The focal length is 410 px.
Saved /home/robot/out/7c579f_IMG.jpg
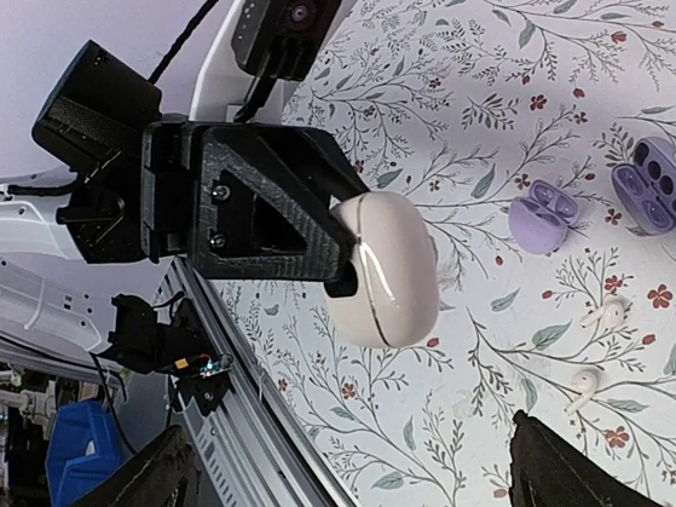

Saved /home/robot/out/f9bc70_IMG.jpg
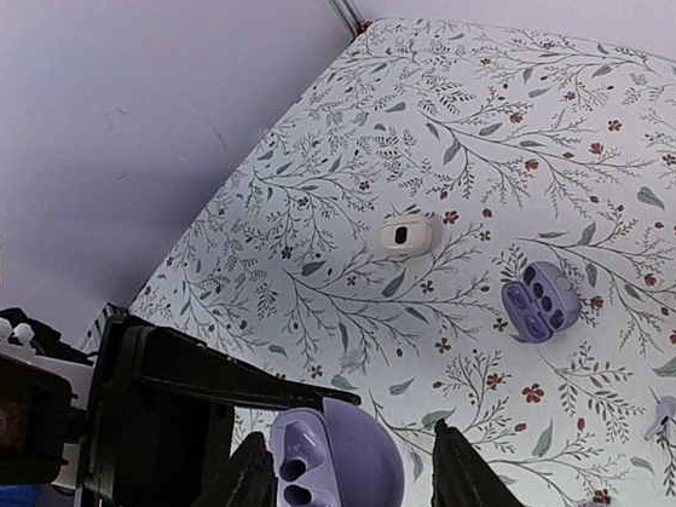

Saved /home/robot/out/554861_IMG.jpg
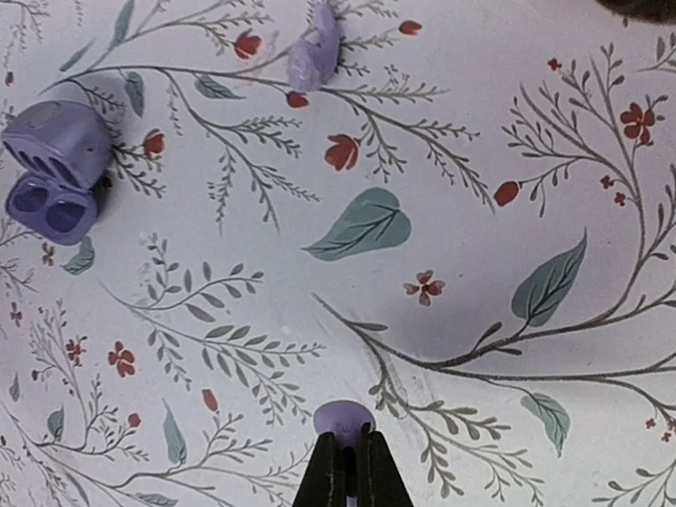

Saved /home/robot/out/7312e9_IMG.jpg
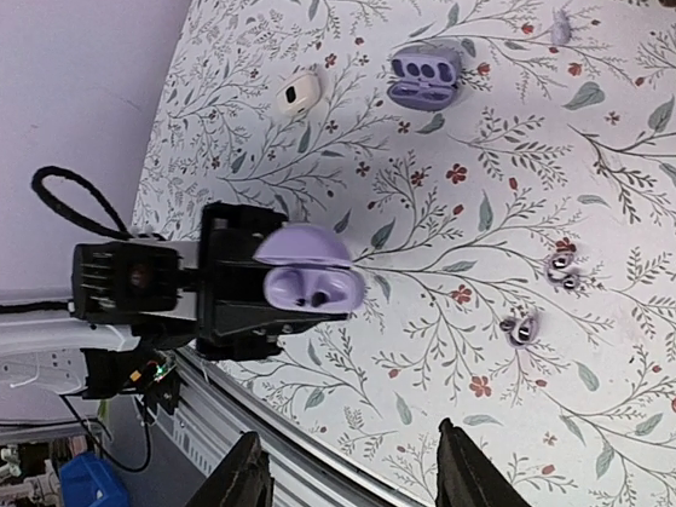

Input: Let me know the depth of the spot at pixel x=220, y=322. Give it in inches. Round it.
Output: 9 inches
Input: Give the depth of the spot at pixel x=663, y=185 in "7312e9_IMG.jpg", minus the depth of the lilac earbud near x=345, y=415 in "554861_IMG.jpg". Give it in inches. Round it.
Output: 5 inches
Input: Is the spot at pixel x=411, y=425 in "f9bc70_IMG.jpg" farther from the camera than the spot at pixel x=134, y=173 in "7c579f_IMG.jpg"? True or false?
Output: true
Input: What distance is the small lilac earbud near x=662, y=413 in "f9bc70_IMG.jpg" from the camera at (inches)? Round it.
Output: 9 inches
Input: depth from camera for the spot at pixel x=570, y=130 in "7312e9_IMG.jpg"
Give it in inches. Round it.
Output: 10 inches
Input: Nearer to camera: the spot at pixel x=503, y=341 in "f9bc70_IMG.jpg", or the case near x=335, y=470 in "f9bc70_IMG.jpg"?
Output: the case near x=335, y=470 in "f9bc70_IMG.jpg"
